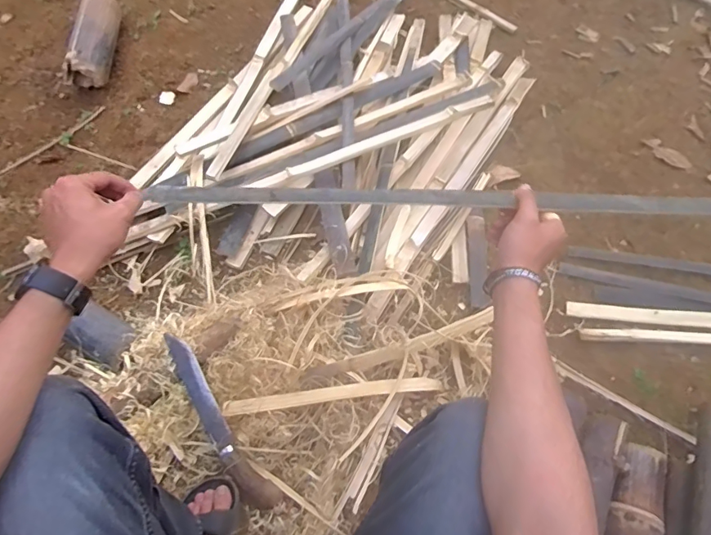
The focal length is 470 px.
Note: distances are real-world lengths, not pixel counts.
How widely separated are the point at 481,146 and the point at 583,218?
0.30 metres

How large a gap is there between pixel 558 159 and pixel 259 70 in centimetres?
83.3

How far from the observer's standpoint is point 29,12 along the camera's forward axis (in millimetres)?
1415

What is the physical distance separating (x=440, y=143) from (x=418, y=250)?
0.31m

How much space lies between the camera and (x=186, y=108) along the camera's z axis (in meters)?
1.30

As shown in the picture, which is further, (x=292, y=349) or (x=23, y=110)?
(x=23, y=110)

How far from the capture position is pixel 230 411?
819 millimetres

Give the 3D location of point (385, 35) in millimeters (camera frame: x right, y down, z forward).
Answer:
(85, -662, 1339)

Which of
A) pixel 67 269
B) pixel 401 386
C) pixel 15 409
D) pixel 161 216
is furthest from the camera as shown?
pixel 161 216

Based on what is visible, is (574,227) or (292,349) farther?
(574,227)

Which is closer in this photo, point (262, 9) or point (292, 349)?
point (292, 349)

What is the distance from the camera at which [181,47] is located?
4.603ft

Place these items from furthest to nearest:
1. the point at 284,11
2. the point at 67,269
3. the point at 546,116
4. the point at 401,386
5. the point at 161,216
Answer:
the point at 284,11 > the point at 546,116 > the point at 161,216 > the point at 401,386 > the point at 67,269

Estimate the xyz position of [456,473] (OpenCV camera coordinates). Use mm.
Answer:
(94, 192, 438)

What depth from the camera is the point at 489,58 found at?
131.3cm

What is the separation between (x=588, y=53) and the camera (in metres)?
1.39

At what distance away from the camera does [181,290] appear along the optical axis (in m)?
0.99

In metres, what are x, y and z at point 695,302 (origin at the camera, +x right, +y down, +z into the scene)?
(0.701, 0.072, 0.968)

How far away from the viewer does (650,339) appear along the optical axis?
93.7 cm

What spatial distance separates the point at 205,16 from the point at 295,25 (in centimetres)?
32.4

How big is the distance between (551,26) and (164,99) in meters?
1.20

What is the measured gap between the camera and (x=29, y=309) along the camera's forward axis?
0.41 meters

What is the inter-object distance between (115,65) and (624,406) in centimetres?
151.1
